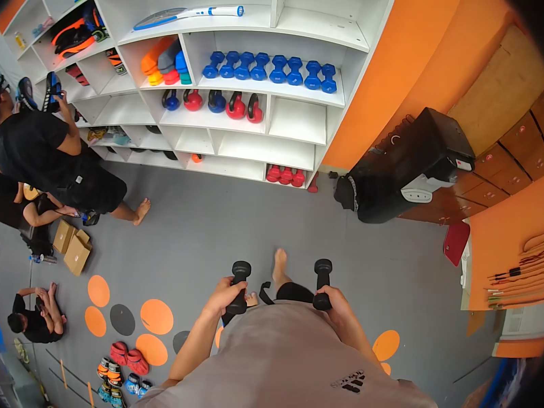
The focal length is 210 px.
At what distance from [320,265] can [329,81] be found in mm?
754

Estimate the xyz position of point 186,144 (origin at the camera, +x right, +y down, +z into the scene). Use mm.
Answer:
(-622, -444, 1406)

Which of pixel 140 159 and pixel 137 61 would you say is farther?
pixel 140 159

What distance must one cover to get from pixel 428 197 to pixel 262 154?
1.216 meters

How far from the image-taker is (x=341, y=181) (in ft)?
5.764

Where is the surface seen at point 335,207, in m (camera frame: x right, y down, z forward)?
(0.544, 0.026, 1.738)

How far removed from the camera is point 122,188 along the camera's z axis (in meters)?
1.106

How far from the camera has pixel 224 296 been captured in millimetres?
434

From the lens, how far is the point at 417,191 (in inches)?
42.73

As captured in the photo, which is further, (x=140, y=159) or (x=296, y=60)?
(x=140, y=159)

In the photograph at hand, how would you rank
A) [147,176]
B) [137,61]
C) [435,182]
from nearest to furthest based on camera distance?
[137,61]
[435,182]
[147,176]

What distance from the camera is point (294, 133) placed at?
3.715ft

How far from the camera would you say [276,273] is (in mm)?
1427

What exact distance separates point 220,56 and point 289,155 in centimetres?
82.7

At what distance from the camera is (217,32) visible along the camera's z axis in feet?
2.652

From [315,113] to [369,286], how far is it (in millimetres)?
1763

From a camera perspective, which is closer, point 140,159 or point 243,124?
point 243,124

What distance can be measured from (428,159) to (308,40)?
0.842 meters

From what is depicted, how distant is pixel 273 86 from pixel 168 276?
1.659 meters

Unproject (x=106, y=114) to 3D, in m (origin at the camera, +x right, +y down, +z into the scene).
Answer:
(-1.317, -0.737, 1.172)

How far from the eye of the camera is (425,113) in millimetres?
798

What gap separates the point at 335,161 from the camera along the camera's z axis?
182.0 centimetres

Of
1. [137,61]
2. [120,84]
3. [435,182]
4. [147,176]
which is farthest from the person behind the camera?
[147,176]
